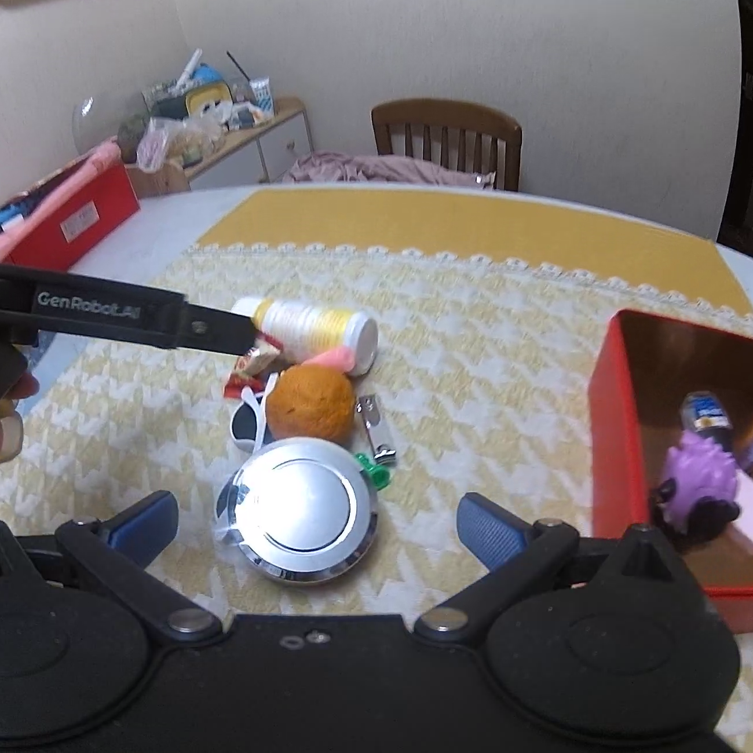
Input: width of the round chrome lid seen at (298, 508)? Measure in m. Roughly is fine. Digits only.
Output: 0.07
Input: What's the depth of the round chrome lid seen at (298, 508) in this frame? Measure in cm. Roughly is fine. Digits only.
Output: 21
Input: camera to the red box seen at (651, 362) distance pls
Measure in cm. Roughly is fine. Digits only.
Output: 24
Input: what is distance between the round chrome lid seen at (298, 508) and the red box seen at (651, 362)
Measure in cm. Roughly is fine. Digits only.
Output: 26
